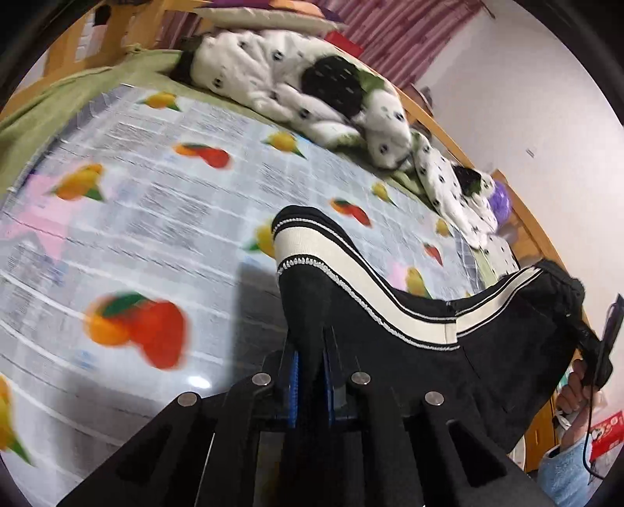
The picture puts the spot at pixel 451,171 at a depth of 947 mm.
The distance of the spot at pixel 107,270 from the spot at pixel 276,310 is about 153 mm.
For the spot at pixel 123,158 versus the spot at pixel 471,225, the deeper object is the spot at pixel 471,225.
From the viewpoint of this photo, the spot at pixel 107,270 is 142 mm away.
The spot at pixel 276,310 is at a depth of 212 mm.
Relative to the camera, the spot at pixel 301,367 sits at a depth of 93 mm.
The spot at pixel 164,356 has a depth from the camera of 138 mm.
